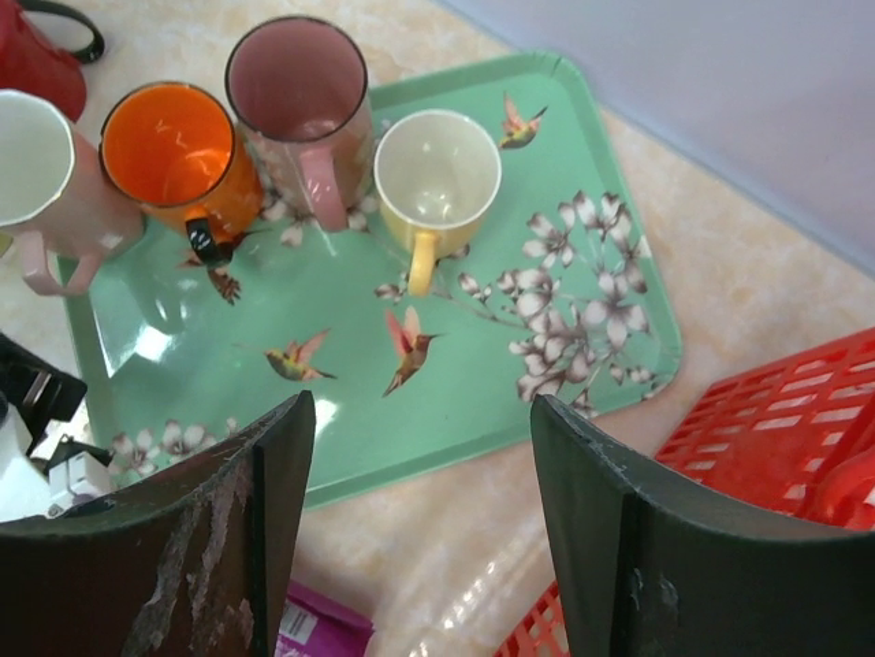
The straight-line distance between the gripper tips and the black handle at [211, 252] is 10 inches.
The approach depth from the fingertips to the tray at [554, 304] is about 9 inches.
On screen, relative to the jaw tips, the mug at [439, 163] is higher.
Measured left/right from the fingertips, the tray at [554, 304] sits 4 inches right.
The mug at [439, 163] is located 11 inches from the end effector's fingertips.
